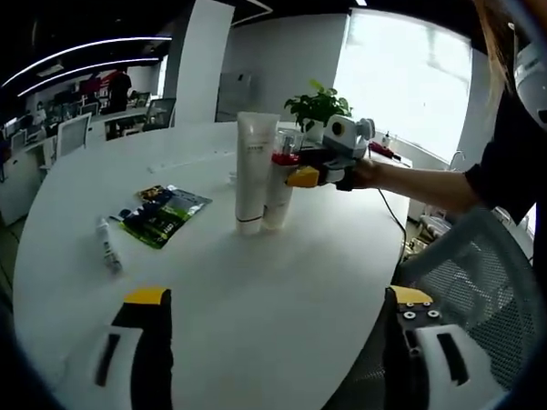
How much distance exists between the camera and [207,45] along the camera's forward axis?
199.9cm

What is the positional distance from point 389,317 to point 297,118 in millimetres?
1074

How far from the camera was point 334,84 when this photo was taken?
6.950ft

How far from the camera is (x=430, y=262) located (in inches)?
8.72

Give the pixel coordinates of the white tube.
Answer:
(253, 172)

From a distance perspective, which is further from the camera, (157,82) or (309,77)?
(157,82)

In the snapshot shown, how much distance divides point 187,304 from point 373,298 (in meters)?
0.246

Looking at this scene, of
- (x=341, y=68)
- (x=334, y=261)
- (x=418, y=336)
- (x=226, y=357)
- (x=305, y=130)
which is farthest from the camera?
(x=341, y=68)

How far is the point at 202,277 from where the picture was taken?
8.78 inches

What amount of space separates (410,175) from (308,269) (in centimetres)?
26.2

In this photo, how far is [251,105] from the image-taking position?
3.061 meters

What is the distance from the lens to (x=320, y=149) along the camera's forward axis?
320 mm

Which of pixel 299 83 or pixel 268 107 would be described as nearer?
pixel 299 83

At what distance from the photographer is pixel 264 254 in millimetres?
277

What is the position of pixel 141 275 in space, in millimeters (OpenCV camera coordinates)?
(-176, 93, 199)

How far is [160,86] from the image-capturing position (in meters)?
4.247

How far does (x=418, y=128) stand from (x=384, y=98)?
0.563 meters

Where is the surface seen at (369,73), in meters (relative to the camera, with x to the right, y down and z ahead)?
(1.221, -1.697, 1.801)
